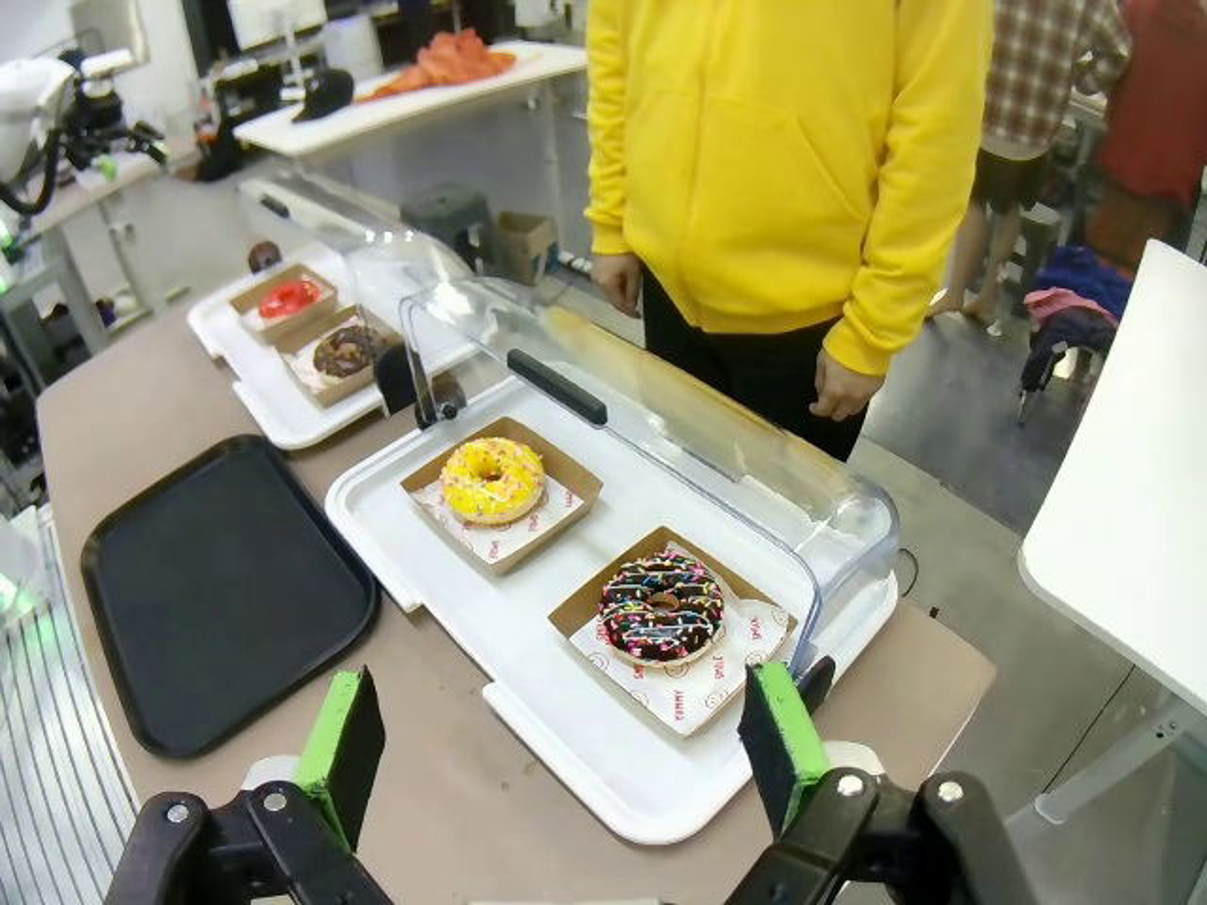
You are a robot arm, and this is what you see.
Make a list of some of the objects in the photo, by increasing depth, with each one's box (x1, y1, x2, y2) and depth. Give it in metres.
- white tray: [326, 379, 898, 845]; 0.429 m
- chocolate donut with sprinkles: [600, 551, 724, 664]; 0.492 m
- clear plastic cover: [245, 175, 898, 673]; 0.515 m
- brown cardboard box: [549, 526, 777, 639]; 0.519 m
- black tray: [81, 436, 379, 758]; 0.568 m
- yellow frosted donut: [441, 437, 545, 524]; 0.620 m
- brown cardboard box: [402, 417, 602, 575]; 0.627 m
- white tray: [187, 245, 471, 451]; 0.732 m
- brown cardboard box: [273, 307, 402, 407]; 0.846 m
- red frosted donut: [258, 279, 322, 319]; 0.885 m
- brown cardboard box: [230, 264, 338, 345]; 0.914 m
- black cap: [294, 68, 355, 121]; 1.822 m
- orange cloth: [358, 28, 515, 102]; 1.893 m
- brown cardboard box: [498, 211, 558, 287]; 2.721 m

